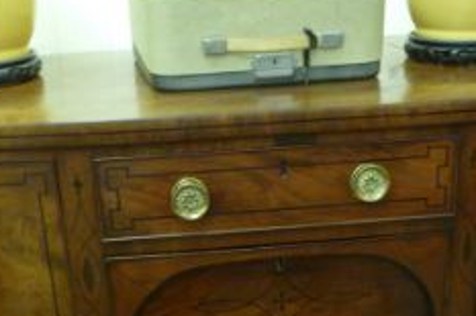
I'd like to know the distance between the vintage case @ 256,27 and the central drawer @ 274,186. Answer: 0.27m.
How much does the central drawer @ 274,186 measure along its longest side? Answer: 0.56m.
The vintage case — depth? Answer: 2.10m.
